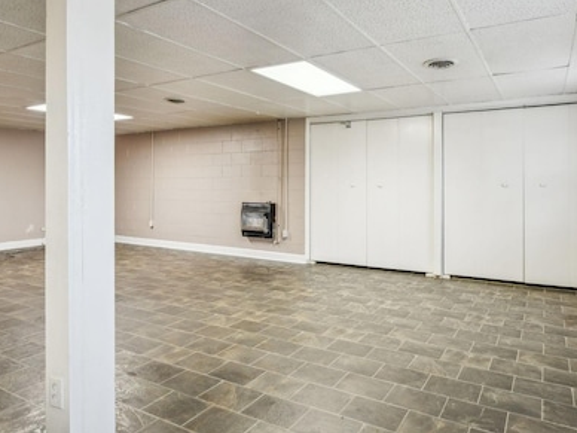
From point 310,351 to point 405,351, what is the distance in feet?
2.49

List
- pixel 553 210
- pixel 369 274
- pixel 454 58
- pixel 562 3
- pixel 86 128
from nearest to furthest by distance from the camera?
pixel 86 128
pixel 562 3
pixel 454 58
pixel 553 210
pixel 369 274

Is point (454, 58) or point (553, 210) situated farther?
point (553, 210)

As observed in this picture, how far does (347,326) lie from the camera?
3830 millimetres

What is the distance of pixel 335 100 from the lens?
17.3 feet

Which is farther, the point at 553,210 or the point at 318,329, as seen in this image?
the point at 553,210

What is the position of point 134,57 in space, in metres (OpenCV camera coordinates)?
(-1.35, -1.43, 3.62)

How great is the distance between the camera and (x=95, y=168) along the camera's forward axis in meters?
1.80

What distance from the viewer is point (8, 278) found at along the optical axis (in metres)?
6.14

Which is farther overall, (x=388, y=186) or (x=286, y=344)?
(x=388, y=186)

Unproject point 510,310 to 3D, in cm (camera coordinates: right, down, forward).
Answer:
(238, 99, 414)

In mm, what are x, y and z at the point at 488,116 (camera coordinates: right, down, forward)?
(2754, -1372, 5149)

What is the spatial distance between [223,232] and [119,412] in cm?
545

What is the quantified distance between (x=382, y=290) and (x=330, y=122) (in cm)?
291

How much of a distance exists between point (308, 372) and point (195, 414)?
81cm

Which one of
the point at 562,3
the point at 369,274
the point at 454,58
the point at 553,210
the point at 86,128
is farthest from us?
the point at 369,274

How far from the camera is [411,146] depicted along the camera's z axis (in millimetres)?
5823

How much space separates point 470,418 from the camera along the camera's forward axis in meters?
2.28

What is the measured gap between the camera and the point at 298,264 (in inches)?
273

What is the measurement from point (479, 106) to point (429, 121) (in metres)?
0.73

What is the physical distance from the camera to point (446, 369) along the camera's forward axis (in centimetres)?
289

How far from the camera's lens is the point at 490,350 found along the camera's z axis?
318 centimetres

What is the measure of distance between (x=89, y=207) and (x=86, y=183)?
4.0 inches
